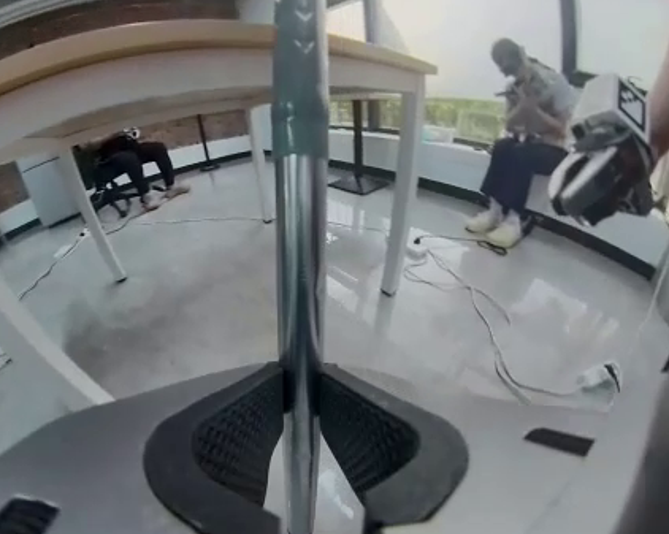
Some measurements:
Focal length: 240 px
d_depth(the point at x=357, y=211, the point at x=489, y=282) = 534 mm.
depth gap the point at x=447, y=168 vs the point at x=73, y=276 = 821 mm.
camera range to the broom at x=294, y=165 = 82 mm.
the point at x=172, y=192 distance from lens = 1762 mm.
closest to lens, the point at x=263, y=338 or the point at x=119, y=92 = The point at x=119, y=92.
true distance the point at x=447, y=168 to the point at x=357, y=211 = 819 mm.
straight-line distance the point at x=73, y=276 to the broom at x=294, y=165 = 1550 mm.
